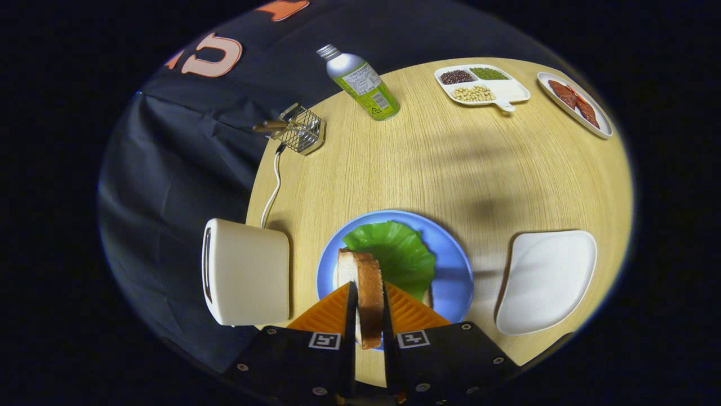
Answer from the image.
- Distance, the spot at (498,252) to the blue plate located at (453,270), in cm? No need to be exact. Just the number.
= 6
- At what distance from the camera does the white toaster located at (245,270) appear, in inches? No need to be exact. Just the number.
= 9
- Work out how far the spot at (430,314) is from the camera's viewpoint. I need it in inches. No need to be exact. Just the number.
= 3
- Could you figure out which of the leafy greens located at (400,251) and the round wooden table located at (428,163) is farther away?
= round wooden table
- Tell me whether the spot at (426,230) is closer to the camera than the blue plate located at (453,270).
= No
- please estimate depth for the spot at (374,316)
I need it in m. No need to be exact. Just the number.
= 0.10
